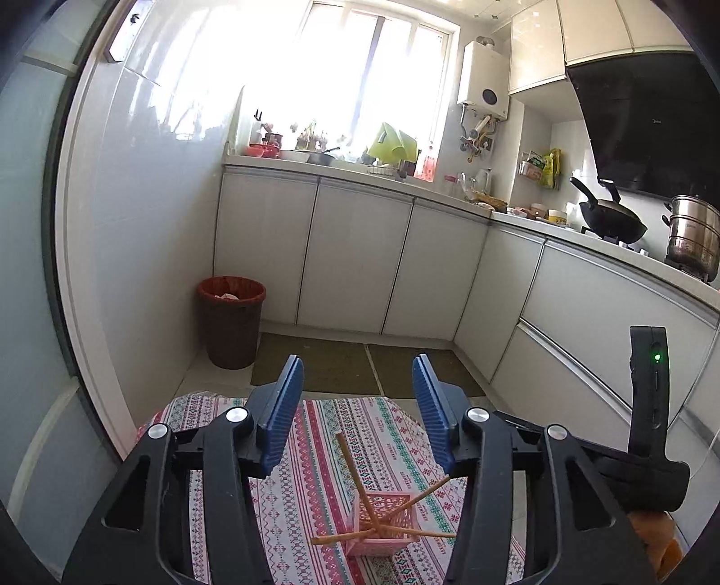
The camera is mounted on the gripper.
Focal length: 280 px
- farther from viewpoint the surface at 530,262 vs the surface at 479,290: the surface at 479,290
- the surface at 410,365 camera depth: 121 cm
- depth of the surface at 254,154: 96 cm
- dist the surface at 254,154 to the surface at 479,290: 114 cm
- the surface at 259,293 camera distance: 99 cm
- range the surface at 463,360 to the surface at 259,293: 98 cm
